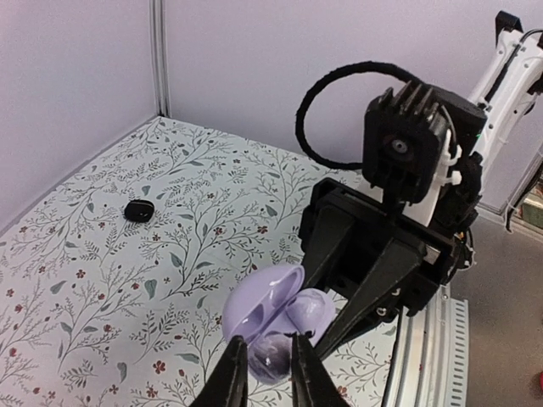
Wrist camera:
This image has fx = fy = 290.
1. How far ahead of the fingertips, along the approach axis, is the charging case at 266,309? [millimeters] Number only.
20
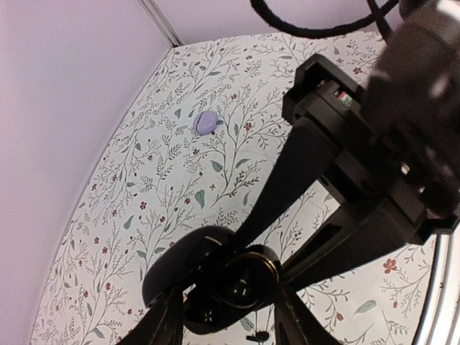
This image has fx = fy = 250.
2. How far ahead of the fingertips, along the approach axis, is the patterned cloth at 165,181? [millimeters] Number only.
330
